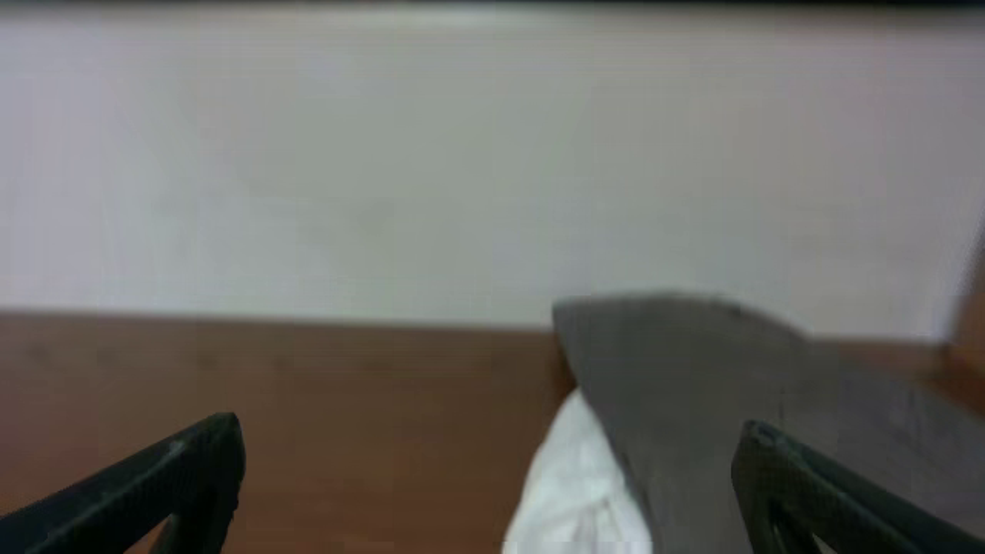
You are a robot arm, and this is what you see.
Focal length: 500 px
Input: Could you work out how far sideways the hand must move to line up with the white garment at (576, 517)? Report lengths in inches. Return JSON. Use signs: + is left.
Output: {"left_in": -2}
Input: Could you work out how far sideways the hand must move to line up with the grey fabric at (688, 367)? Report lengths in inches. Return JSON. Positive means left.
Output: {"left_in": -7}
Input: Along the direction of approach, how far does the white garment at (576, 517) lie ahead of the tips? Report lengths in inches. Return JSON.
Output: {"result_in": 6}
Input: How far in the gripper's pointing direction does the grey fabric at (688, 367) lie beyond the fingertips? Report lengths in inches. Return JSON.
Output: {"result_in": 11}
